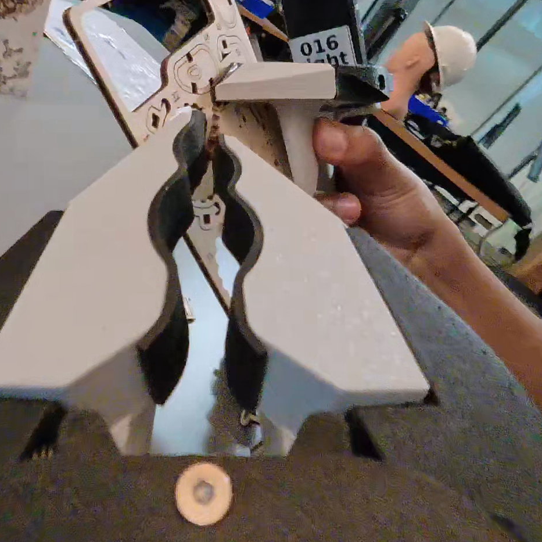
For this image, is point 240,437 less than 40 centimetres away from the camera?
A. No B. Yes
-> B
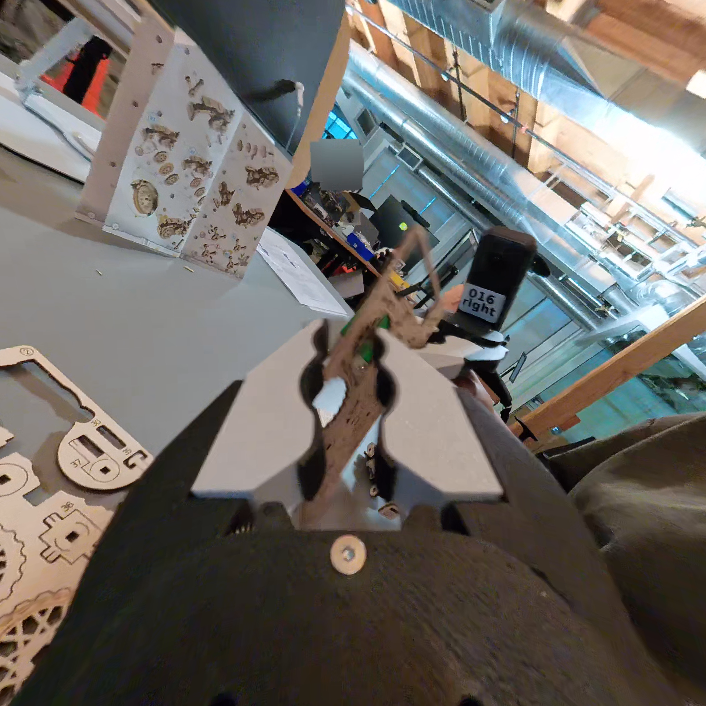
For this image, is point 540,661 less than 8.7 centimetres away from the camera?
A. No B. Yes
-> B
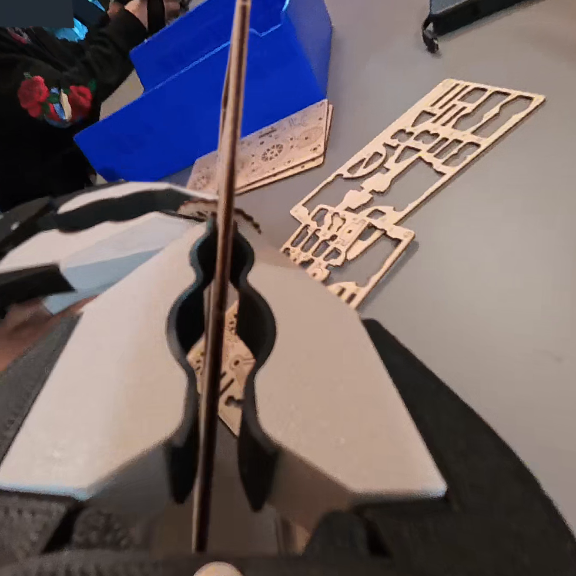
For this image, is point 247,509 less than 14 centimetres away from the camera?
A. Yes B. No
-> B
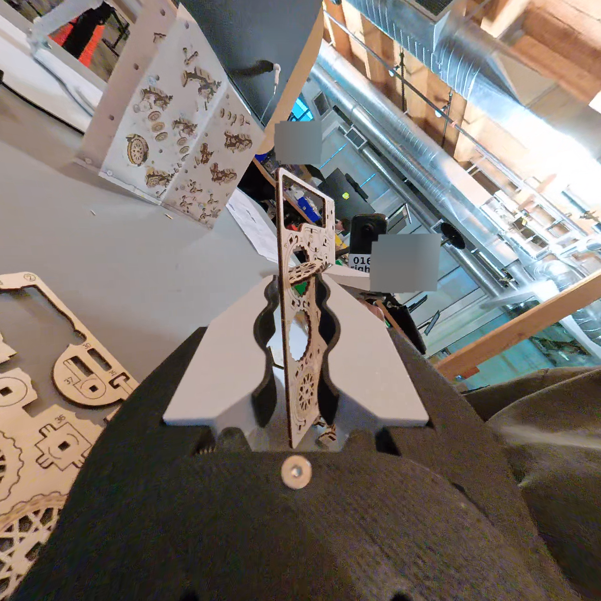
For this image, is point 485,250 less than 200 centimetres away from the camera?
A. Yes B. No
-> B
